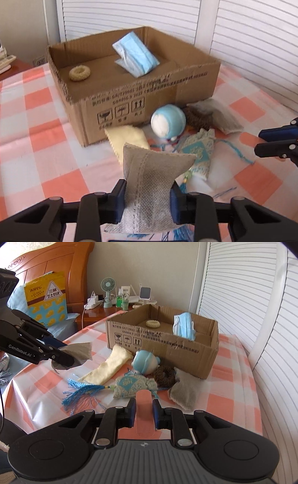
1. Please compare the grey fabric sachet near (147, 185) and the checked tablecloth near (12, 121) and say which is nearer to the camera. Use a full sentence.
Of the grey fabric sachet near (147, 185) and the checked tablecloth near (12, 121), the shallower in depth is the grey fabric sachet.
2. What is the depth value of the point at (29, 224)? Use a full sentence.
The point at (29, 224) sits 61 millimeters from the camera.
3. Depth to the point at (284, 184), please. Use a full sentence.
The distance between the lens and the point at (284, 184) is 232 millimeters.
